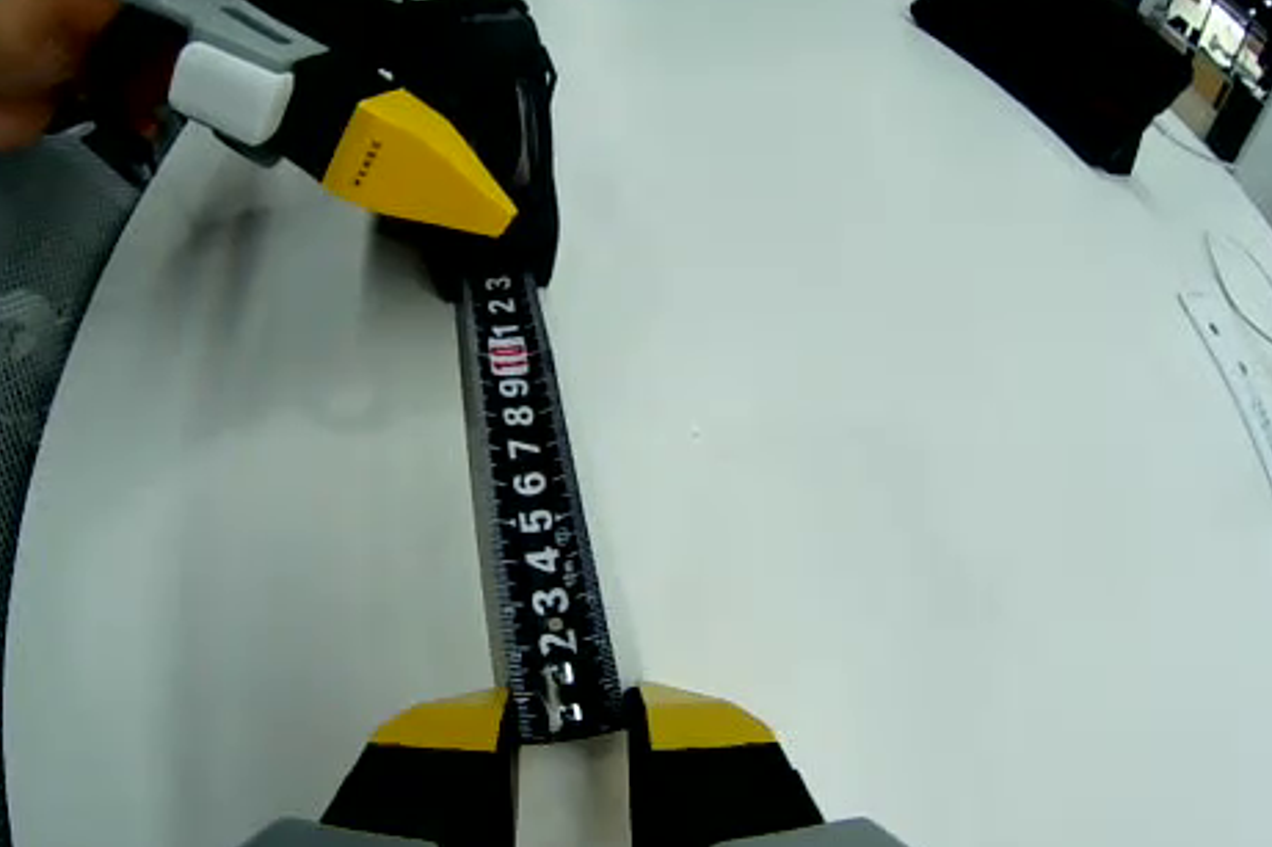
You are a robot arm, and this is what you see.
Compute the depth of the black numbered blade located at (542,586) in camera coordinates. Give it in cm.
12.5 cm
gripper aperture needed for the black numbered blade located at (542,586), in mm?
25 mm
